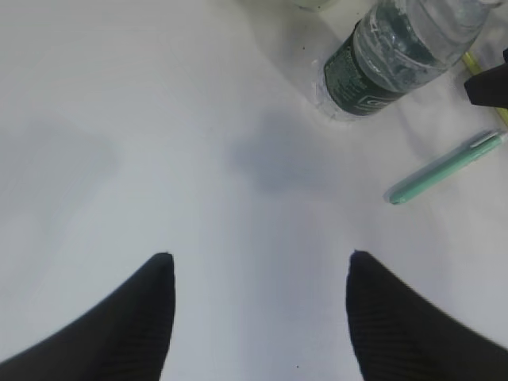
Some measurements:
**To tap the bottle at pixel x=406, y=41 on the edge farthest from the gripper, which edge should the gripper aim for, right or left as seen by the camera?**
Right

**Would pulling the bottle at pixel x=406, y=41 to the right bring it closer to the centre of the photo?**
No

